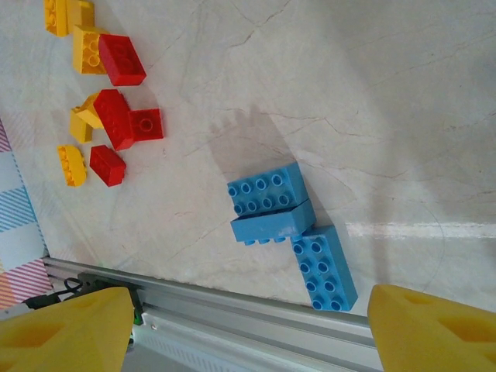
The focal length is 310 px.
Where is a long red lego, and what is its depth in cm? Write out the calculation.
Pixel: (125, 69)
Opposite edges: (108, 34), (131, 84)
Size in pixels = √((131 − 108)² + (84 − 34)²) = 55 px
Real size ≈ 5.3 cm
Depth = focal length × real size ÷ size in pixels = 310 × 5.3 ÷ 55 = 29.9 cm
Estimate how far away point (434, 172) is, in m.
0.186
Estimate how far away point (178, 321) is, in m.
0.418
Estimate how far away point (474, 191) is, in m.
0.176
